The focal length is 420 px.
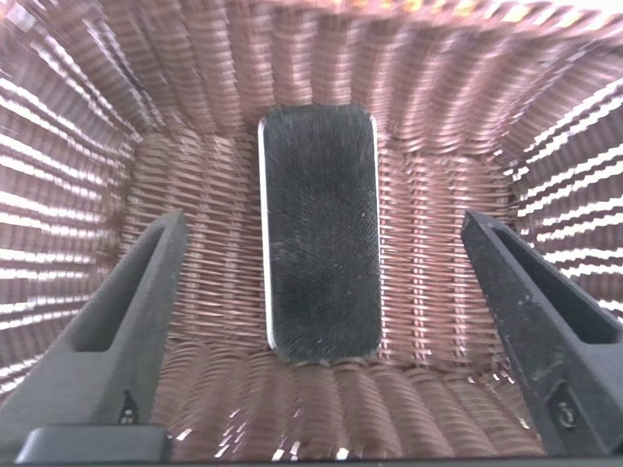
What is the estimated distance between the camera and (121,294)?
0.089 metres

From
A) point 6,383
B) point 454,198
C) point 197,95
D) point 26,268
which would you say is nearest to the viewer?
point 6,383

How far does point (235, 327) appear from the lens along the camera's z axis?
0.803ft

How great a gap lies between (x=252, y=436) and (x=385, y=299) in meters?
0.116

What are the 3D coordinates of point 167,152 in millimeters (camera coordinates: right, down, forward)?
(-93, -52, 266)

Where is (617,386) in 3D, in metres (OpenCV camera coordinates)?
(0.049, 0.025, 0.068)

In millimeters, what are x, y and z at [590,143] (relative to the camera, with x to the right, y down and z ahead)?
(139, -45, 214)

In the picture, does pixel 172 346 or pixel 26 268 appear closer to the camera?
pixel 26 268

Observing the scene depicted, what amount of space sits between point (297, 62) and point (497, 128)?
0.125 metres

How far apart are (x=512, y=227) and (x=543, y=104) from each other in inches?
2.93

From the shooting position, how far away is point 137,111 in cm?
25.0

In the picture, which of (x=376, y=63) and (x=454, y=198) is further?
(x=454, y=198)

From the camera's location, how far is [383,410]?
0.192 m

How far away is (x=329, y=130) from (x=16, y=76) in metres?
0.155

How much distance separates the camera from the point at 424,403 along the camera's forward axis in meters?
0.202

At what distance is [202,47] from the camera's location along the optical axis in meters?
0.207

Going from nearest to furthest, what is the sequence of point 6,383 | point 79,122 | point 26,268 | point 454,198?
point 6,383 → point 26,268 → point 79,122 → point 454,198

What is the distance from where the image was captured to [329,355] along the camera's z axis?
0.225 metres

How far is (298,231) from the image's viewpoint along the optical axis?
0.232 m

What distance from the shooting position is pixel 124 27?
0.644ft

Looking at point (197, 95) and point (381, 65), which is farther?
point (197, 95)

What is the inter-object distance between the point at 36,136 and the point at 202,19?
9.7cm

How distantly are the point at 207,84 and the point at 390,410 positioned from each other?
19.4cm
